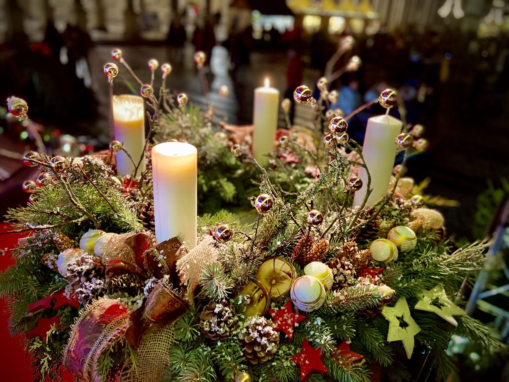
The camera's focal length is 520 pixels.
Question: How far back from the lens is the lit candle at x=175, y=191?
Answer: ~904 millimeters

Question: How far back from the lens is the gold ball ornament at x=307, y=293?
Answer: ~845 millimeters

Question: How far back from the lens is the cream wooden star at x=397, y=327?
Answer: ~887 millimeters

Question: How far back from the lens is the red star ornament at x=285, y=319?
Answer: ~859 millimeters

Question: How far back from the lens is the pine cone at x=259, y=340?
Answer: ~809 millimeters

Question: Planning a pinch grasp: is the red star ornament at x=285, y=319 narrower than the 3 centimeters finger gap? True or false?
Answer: false

